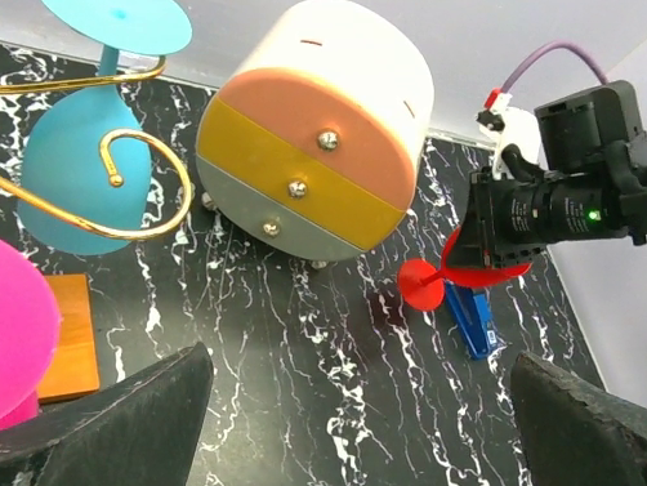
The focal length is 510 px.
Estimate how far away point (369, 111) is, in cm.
45.8
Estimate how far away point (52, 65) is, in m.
0.607
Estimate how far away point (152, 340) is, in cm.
52.2
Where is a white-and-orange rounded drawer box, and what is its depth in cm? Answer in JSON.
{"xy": [312, 139], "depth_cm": 48.8}
